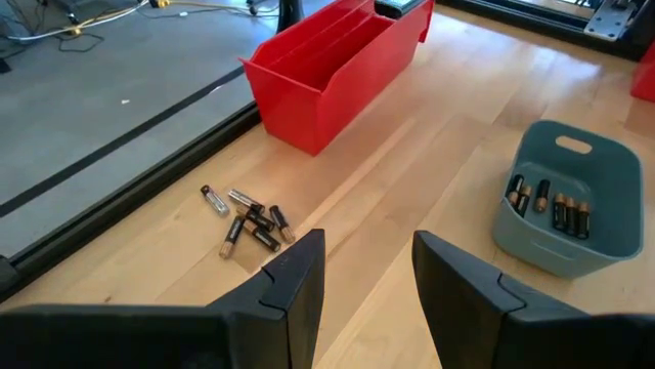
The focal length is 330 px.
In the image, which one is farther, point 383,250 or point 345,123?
point 345,123

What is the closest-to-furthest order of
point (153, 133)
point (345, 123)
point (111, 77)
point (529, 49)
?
point (345, 123), point (529, 49), point (153, 133), point (111, 77)

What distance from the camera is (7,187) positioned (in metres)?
1.492

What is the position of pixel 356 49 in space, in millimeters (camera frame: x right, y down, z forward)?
(41, -216, 518)

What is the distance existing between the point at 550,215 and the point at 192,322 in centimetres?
38.8

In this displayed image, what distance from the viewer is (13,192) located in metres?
1.475

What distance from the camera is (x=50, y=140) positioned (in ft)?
5.508

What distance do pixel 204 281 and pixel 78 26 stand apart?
3.021 meters

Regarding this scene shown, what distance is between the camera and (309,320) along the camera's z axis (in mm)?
79

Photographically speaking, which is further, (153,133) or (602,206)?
(153,133)

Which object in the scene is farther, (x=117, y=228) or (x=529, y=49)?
(x=529, y=49)

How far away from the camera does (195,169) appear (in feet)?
1.241

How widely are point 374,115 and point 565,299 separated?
0.290 meters

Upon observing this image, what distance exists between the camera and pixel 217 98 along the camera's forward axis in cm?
189.2

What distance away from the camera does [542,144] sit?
1.192 ft

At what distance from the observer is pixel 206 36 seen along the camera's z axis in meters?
2.348

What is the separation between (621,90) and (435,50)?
0.278m

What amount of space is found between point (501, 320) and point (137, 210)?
365 mm

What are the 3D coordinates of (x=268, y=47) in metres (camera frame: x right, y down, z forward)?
(-0.069, -0.157, 0.371)

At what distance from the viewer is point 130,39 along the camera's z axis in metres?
2.317

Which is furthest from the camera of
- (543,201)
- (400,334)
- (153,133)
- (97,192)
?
(153,133)

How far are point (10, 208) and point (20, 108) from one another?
2.539 feet

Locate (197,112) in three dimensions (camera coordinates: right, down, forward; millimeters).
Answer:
(-734, -414, 1816)
